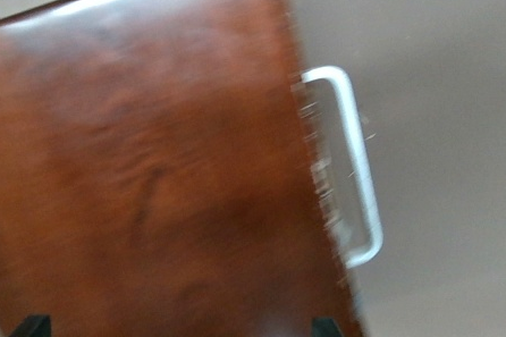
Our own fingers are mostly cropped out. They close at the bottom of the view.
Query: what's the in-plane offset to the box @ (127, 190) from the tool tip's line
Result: 4.4 cm to the left; 3.2 cm up.
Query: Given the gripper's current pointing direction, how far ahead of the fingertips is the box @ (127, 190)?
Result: 12.8 cm.
